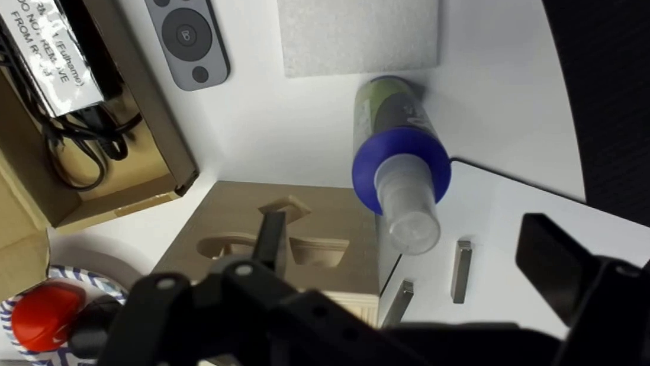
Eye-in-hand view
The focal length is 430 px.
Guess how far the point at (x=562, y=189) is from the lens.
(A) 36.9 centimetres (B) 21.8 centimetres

A

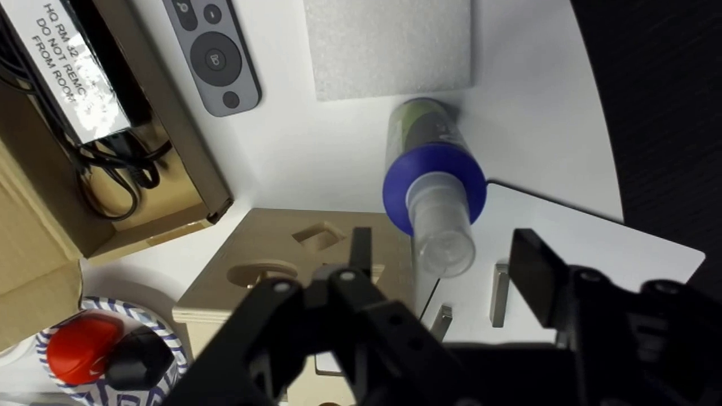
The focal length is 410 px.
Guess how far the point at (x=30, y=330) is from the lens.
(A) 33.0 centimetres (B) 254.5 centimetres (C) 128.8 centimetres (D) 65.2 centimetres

A

